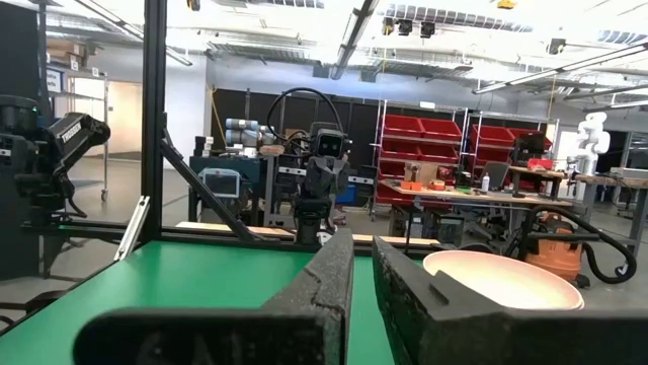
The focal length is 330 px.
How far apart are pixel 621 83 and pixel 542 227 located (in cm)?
328.1

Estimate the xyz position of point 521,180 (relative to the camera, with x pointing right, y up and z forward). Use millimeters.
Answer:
(2146, 32, 3556)

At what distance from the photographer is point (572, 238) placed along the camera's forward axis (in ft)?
8.351

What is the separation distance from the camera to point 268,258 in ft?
2.221

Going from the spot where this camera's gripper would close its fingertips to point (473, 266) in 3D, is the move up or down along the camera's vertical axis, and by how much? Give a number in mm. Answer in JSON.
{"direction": "down", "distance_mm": 106}

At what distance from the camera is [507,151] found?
3.736 m

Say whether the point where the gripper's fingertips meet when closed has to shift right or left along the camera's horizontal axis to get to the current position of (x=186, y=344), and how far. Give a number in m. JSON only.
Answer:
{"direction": "left", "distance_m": 0.026}

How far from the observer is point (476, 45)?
13.802 ft

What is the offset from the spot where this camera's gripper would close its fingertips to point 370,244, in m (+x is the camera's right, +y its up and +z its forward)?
(0.096, -0.127, 0.674)

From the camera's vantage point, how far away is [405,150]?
373.3 centimetres

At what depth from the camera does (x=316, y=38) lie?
439.4 centimetres

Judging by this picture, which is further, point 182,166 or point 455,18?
point 455,18

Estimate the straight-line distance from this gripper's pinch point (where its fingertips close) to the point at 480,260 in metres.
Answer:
0.461

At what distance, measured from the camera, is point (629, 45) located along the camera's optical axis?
369.5 cm

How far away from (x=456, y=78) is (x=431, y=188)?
2535 millimetres

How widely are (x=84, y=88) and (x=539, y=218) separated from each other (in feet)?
16.022

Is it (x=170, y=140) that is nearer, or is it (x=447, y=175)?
(x=170, y=140)

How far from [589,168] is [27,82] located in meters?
4.117

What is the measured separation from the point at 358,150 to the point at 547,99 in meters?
3.197

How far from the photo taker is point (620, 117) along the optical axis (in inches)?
182.86

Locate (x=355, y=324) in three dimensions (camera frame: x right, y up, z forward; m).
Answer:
(0.043, -0.201, 0.467)

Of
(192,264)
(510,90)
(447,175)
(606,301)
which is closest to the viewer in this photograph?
(192,264)

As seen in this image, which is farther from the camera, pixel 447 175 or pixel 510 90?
pixel 510 90

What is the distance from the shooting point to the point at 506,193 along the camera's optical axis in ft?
10.503

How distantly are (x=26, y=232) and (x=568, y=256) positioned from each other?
131.97 inches

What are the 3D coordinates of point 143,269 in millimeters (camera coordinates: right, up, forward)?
(-318, -149, 568)

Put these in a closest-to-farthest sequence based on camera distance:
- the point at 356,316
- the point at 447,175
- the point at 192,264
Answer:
the point at 356,316 < the point at 192,264 < the point at 447,175
